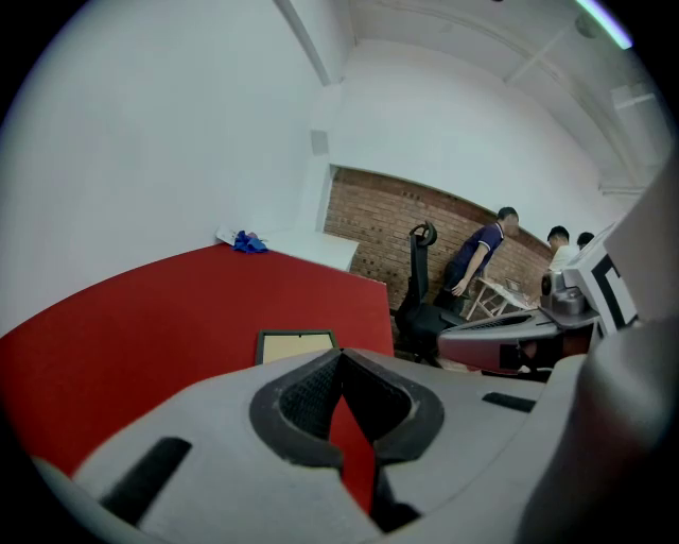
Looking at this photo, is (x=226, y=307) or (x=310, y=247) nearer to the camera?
(x=226, y=307)

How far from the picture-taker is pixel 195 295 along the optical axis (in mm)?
316

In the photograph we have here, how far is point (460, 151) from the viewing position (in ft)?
3.512

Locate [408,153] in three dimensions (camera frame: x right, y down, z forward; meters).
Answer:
(0.622, -1.056, 1.190)

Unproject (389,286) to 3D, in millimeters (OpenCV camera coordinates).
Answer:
(559, 173, 1739)

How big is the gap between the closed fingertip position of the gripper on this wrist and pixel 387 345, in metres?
0.276

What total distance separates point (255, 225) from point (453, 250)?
1.812 m

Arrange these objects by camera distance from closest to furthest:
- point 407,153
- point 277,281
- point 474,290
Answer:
point 277,281
point 407,153
point 474,290

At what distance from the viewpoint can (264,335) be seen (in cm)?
27.7

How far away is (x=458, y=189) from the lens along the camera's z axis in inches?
46.87

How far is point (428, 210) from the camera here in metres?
1.431

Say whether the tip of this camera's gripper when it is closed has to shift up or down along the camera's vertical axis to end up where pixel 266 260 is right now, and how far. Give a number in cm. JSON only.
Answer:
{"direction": "up", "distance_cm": 9.4}

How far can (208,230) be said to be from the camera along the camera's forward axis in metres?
0.577

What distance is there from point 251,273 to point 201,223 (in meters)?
0.353

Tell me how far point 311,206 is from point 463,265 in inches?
60.24

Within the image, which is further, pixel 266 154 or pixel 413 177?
pixel 413 177

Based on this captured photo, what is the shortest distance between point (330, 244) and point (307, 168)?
770 millimetres

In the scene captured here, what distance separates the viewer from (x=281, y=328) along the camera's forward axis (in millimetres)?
315

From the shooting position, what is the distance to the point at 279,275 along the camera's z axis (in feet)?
1.733

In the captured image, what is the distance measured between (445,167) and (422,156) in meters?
0.228

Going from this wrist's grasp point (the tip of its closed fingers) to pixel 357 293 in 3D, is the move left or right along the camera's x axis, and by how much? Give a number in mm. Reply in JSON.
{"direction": "right", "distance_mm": 50}

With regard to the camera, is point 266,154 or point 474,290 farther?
point 474,290

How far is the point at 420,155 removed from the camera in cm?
117.4

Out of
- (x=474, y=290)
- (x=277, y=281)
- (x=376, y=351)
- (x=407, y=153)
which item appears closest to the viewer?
(x=376, y=351)

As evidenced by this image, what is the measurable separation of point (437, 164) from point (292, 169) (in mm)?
1263

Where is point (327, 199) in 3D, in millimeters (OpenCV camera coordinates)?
(-127, -731, 1554)

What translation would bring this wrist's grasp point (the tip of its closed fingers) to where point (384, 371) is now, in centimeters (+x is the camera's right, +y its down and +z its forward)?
(1.4, -0.5, -4.1)
